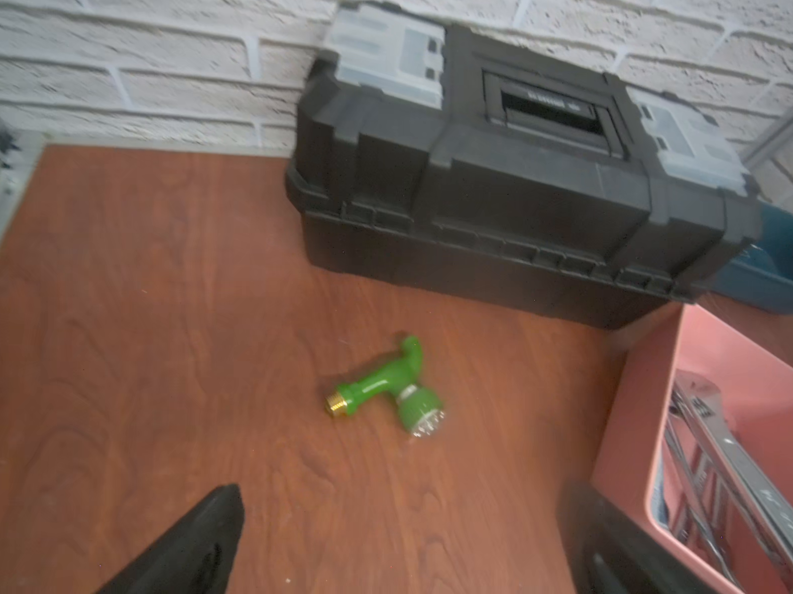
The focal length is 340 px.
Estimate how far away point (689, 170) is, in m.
0.299
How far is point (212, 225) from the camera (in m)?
0.389
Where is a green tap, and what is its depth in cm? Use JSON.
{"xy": [395, 377], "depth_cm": 31.1}
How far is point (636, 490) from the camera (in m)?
0.250
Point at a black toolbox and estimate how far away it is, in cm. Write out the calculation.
Pixel: (478, 178)
Endpoints: (297, 124), (760, 221)
Size in pixels = √((760 - 297)² + (221 - 124)²) = 473 px
True size ≈ 39.6 cm
Distance from the camera = focal length × true size / size in pixels = 340 × 39.6 / 473 = 28.5 cm
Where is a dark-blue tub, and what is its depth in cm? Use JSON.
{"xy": [790, 254], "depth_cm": 54.9}
